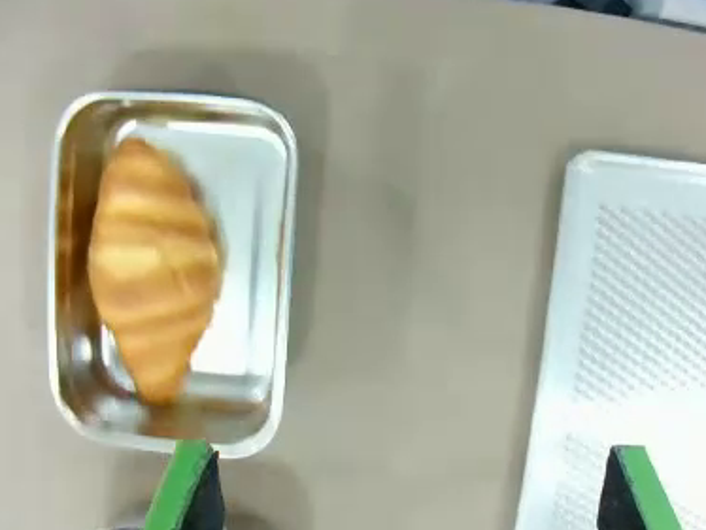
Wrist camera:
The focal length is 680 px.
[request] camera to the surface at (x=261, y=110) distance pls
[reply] 317 mm
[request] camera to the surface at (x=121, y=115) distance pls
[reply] 357 mm
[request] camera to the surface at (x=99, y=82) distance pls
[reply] 372 mm
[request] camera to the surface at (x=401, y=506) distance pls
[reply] 417 mm
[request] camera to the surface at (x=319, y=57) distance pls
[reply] 367 mm
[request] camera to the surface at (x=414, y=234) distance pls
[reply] 384 mm
